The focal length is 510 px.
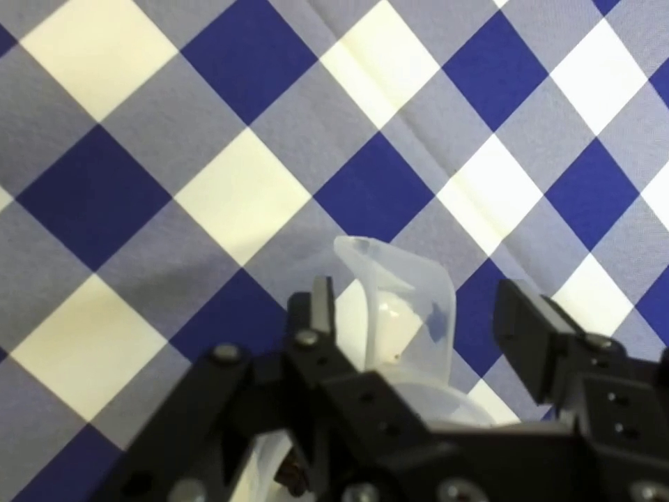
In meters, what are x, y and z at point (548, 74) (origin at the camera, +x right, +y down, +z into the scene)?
(0.109, -0.090, 0.264)

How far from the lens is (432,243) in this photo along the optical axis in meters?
0.247

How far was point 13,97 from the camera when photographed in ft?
0.648

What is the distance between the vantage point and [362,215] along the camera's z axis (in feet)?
0.779

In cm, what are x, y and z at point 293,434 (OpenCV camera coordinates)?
(-1.0, 4.4, 12.3)

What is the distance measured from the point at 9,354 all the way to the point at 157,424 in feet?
0.466

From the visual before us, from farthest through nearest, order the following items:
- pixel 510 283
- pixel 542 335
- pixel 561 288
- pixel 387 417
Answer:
pixel 561 288 → pixel 510 283 → pixel 542 335 → pixel 387 417

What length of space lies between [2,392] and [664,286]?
32.6 centimetres

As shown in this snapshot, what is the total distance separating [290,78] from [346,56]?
0.029 m

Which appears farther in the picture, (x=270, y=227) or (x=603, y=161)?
(x=603, y=161)

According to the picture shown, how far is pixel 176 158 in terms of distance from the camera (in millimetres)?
214

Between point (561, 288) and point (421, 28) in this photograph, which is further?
point (561, 288)

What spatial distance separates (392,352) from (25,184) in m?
0.172

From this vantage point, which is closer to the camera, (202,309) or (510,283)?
(510,283)

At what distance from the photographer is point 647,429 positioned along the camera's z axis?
0.297 ft

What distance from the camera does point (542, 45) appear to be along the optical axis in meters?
0.262

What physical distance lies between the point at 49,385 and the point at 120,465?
0.469ft

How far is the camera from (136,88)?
0.210 meters

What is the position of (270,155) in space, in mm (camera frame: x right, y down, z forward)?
(-29, -42, 225)

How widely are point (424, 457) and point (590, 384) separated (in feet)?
0.141

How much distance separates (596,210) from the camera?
0.895ft

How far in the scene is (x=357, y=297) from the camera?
237 millimetres

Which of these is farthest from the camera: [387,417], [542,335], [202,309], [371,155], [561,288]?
[561,288]
